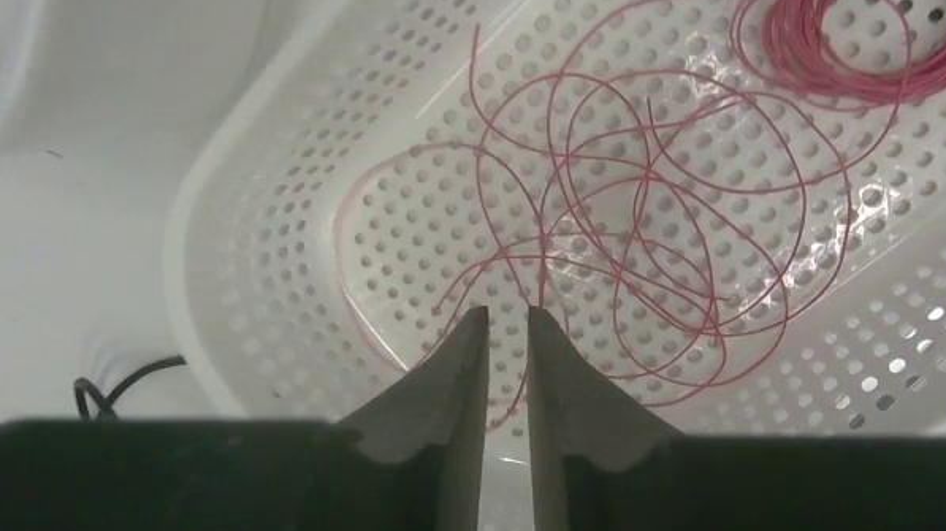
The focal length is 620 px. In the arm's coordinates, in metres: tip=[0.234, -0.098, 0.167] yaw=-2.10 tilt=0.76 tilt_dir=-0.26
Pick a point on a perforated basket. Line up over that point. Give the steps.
Perforated basket: pixel (254, 230)
Going straight down, the gripper lands at: (583, 244)
Offset right in the picture ~ -0.139 m
Offset up in the picture ~ 0.009 m
Picture right, in the arm's axes = (cos(yaw), sin(yaw)) = (cos(-2.10), sin(-2.10)) = (-0.505, -0.863)
Picture up, in the arm's axes = (-sin(yaw), cos(yaw)) = (0.863, -0.505)
Move = offset right * picture right + offset up * picture up = -0.139 * (-0.505, -0.863) + 0.009 * (0.863, -0.505) = (0.078, 0.115) m
New position = tip + move = (0.234, -0.098) + (0.078, 0.115) = (0.312, 0.017) m
Distance to move = sqrt(0.078**2 + 0.115**2) = 0.139 m
Lined up before the move (within 0.02 m)? 0.139 >= 0.02, so no
